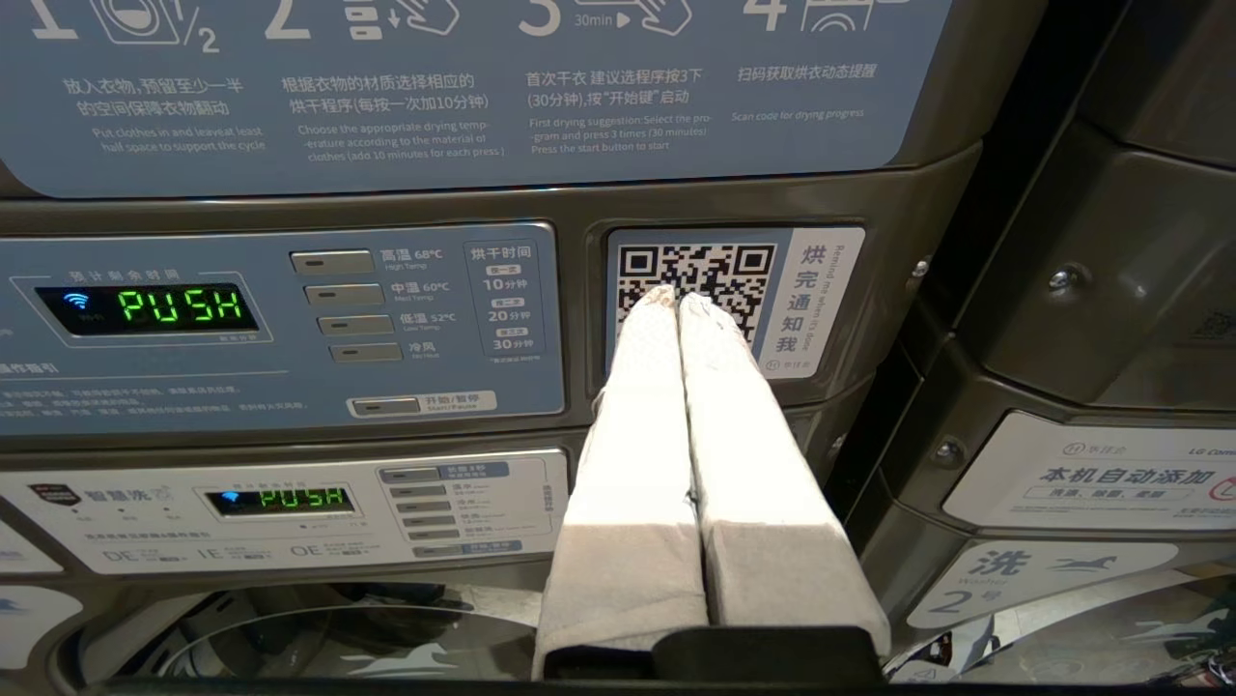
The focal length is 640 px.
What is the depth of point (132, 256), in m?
0.217
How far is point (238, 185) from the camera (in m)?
0.202
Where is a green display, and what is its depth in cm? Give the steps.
Pixel: (178, 306)
Edges: (51, 312), (249, 306)
Apparent size = sqrt((249 - 51)^2 + (312 - 306)^2) = 198 px
Physical size ≈ 7.0 cm
Distance from the camera = focal length * physical size / apparent size = 640 * 7.0 / 198 = 22.6 cm
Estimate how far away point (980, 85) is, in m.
0.215
